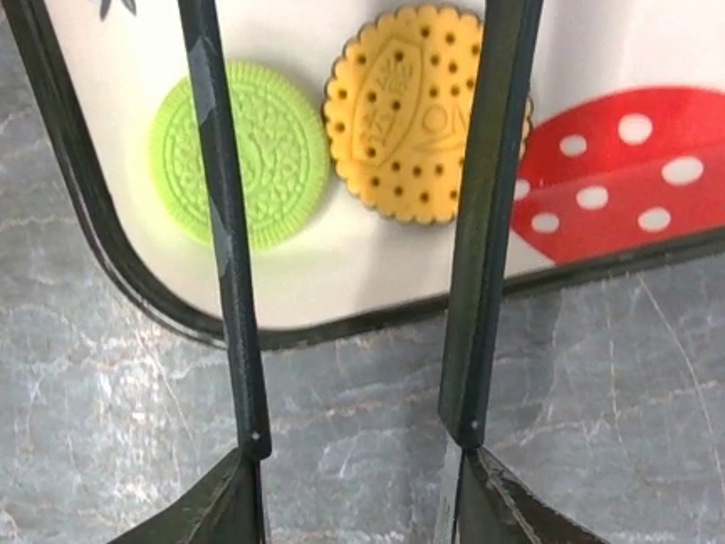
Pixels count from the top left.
Input: Which way would you flick the green macaron at pixel (276, 116), right or left from the camera's view, to widen its gap to the yellow cookie at pixel (405, 71)?
Output: left
Input: Suppose the green macaron at pixel (276, 116) stays put and the yellow cookie at pixel (405, 71) is blown away from it. Would the yellow cookie at pixel (405, 71) drift to the right in the photo?
Output: yes
